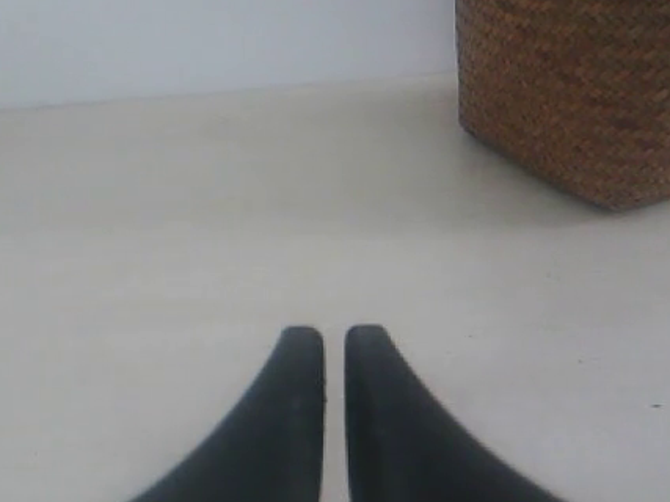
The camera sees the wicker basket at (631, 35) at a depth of 417 millimetres.
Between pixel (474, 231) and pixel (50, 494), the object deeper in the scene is pixel (474, 231).
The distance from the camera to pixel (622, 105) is 442 millimetres.
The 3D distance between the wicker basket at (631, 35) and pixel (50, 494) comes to 368 millimetres.
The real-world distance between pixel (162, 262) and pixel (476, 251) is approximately 193 millimetres.
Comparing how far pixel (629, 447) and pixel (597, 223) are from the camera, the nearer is pixel (629, 447).
